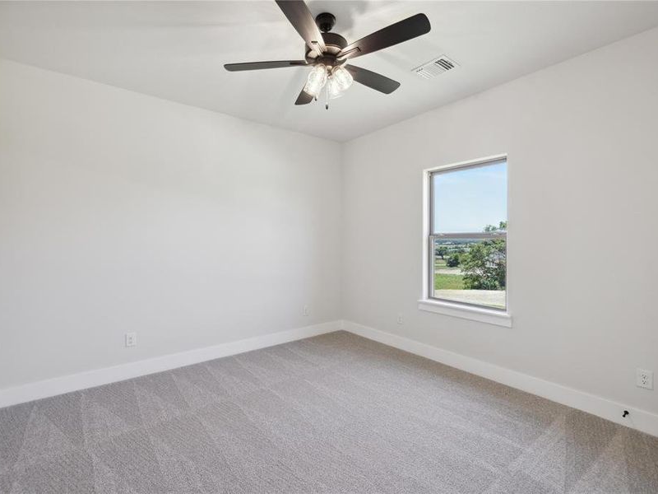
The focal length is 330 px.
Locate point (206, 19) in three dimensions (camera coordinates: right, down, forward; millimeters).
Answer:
(-774, -1438, 2071)

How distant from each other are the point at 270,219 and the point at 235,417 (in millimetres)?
2258

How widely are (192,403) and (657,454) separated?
311cm

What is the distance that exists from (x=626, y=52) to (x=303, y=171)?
3.16 meters

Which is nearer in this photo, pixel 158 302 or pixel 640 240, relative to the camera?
pixel 640 240

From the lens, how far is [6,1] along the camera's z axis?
190 centimetres

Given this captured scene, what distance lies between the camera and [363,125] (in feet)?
13.1

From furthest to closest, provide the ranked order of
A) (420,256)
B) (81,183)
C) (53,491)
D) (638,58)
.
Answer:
(420,256), (81,183), (638,58), (53,491)

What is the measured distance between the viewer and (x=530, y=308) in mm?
2793

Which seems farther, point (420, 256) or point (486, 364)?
point (420, 256)

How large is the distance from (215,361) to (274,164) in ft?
7.76

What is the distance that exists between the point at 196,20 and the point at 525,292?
321 cm

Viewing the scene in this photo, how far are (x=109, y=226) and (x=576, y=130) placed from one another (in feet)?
13.0

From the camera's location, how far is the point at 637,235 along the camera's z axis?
226cm

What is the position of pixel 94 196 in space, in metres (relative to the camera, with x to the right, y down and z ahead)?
(-2.07, -0.45, 2.89)

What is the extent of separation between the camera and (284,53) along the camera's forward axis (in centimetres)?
245

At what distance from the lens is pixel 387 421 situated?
236 cm

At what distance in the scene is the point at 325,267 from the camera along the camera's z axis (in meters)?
4.55

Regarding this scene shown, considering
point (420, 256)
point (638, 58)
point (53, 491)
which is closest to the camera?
point (53, 491)

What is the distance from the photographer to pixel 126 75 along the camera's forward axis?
9.02 feet

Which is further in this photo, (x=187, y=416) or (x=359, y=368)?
(x=359, y=368)

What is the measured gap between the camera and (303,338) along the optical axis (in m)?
4.23

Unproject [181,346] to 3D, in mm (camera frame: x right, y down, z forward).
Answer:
(-1517, 1017, 3359)
